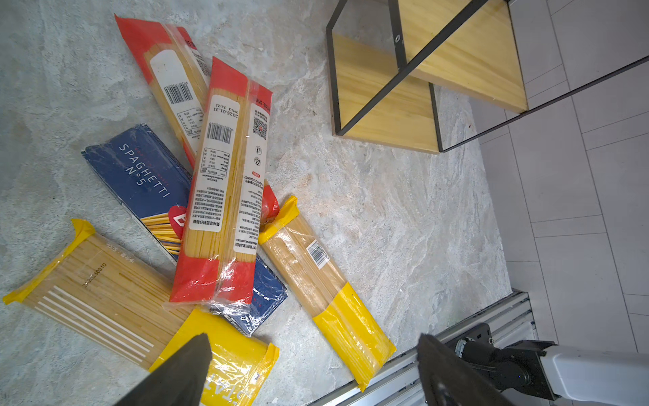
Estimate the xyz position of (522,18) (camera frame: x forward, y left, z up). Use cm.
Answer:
(62.7, -57.0, 50.1)

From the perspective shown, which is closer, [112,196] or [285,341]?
[112,196]

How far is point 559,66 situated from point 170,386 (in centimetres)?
91.0

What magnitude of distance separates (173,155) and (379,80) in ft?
1.42

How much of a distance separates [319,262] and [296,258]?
39 mm

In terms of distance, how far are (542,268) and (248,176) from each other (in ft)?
2.55

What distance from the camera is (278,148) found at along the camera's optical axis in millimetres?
373

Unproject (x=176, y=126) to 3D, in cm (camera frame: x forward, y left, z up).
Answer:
(28.6, 17.6, 10.0)

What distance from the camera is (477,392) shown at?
64 millimetres

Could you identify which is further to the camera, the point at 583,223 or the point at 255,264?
the point at 583,223

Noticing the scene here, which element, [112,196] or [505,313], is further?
[505,313]

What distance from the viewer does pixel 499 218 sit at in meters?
0.69

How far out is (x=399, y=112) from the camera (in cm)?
50.8

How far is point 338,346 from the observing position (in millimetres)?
347

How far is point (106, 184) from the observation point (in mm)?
242

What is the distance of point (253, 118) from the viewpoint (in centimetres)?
30.9

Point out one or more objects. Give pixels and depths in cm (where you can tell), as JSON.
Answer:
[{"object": "red-ended clear spaghetti pack", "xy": [224, 183]}, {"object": "barcode-labelled yellow pack", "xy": [326, 291], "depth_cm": 34.4}]

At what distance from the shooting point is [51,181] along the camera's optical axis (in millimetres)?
246
